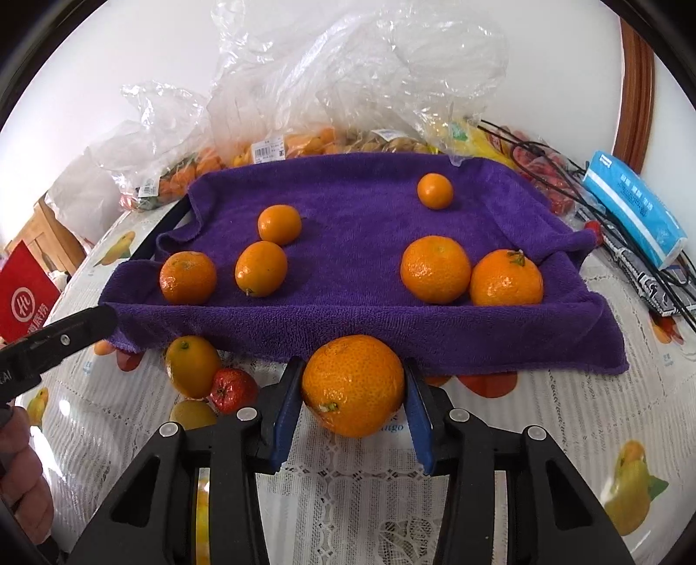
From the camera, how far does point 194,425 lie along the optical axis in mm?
101

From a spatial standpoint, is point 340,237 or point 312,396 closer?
point 312,396

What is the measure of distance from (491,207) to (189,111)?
32.5 centimetres

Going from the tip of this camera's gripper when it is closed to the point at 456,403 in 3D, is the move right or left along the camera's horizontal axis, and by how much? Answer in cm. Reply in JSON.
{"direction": "right", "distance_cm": 5.1}

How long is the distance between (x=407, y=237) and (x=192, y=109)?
10.40 inches

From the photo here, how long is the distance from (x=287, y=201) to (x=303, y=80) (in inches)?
5.74

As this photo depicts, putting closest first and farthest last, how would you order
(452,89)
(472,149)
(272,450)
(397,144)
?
(272,450) → (452,89) → (472,149) → (397,144)

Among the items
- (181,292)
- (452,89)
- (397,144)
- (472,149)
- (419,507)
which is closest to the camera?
(419,507)

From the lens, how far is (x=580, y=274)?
0.554 ft

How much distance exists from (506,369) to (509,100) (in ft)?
1.452

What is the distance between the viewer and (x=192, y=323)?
0.123m

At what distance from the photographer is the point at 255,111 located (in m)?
0.251

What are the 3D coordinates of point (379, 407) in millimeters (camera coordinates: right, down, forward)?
(9, 41, 92)

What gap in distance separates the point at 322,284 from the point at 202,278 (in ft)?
0.265

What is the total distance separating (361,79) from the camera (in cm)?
21.4

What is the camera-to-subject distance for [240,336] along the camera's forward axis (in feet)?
0.403

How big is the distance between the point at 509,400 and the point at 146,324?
0.212 m

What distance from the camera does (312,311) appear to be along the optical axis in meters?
0.116

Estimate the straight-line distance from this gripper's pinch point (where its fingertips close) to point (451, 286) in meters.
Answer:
0.067

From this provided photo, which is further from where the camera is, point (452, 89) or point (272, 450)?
point (452, 89)

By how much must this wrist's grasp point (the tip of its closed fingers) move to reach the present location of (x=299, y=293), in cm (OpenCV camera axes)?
(-3.6, -3.8, 4.0)

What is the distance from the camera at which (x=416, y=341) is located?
0.385 ft

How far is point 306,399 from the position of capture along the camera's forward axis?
9.9 centimetres

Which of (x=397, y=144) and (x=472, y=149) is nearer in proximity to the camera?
(x=472, y=149)

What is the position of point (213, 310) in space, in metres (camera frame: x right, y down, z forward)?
(-0.070, 0.008, 0.121)

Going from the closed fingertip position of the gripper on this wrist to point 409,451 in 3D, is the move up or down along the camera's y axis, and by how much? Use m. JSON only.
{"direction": "down", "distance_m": 0.036}

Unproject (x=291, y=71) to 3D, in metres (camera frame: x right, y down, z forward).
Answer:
(-0.066, -0.239, 0.205)
